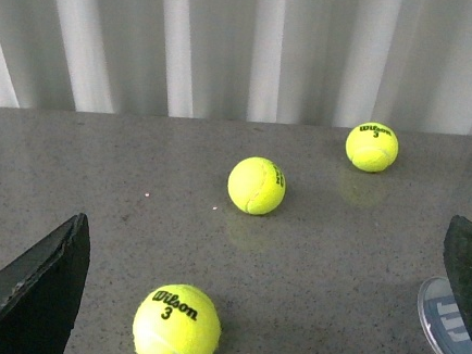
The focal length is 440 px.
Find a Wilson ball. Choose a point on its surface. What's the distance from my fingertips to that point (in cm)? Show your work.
Where the fingertips would meet: at (261, 233), depth ≈ 10.2 cm
Wilson ball: at (177, 329), depth ≈ 31.9 cm
Ahead = object depth − fingertip depth = 31.9 − 10.2 = 21.7 cm
Right of the fingertips ≈ -4.3 cm
Down from the fingertips ≈ 11.7 cm
Distance = √(ahead² + right² + down²) = √(21.7² + (-4.3)² + 11.7²) = 25.0 cm
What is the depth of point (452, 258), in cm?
9.6
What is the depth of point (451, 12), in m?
0.626
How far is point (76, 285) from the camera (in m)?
0.092
